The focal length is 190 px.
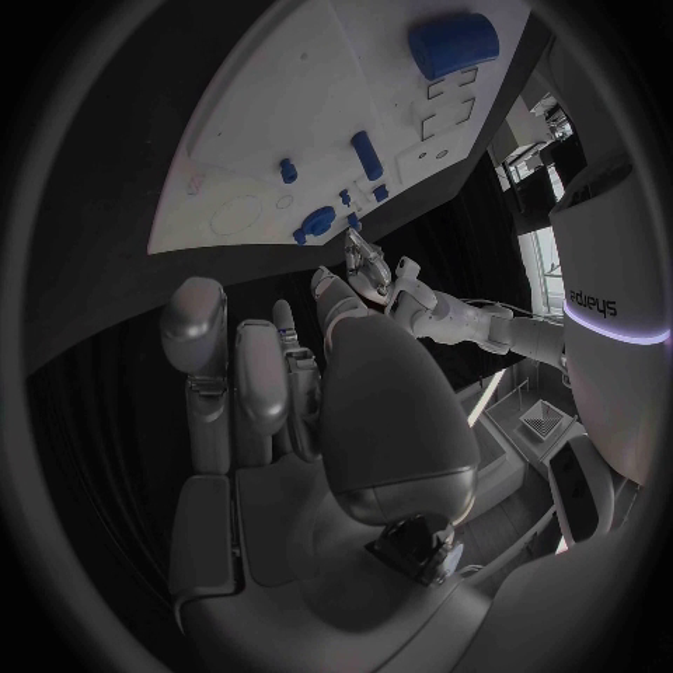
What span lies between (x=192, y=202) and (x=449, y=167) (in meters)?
0.463

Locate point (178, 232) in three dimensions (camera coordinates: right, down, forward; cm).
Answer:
(-15.4, -8.3, 13.9)

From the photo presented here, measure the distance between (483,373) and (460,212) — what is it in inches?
40.12

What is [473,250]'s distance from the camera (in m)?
1.175

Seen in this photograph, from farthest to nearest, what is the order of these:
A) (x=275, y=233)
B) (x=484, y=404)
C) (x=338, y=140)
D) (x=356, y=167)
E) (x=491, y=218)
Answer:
(x=484, y=404) → (x=491, y=218) → (x=275, y=233) → (x=356, y=167) → (x=338, y=140)

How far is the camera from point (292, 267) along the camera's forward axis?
52.5 cm

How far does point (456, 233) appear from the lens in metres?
1.177

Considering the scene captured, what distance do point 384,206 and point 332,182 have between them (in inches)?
9.58

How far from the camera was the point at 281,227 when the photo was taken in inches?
10.40

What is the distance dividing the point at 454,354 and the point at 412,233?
2.544 ft

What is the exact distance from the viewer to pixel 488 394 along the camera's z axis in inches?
55.17

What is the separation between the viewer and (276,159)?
12.2cm

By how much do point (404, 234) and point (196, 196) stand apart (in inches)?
53.98

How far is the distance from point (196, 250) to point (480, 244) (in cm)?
171.4

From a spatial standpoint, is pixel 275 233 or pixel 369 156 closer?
pixel 369 156

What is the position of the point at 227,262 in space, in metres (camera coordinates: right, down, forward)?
(-0.174, -0.097, 0.274)

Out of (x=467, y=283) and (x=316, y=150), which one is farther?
(x=467, y=283)

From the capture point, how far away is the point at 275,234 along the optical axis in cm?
27.5

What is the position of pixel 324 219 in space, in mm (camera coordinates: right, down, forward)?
(-13, -153, 286)

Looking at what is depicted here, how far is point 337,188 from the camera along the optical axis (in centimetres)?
23.7

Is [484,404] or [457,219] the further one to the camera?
[484,404]

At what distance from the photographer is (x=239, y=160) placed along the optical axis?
0.103m

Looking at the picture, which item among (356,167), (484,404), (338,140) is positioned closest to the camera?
(338,140)
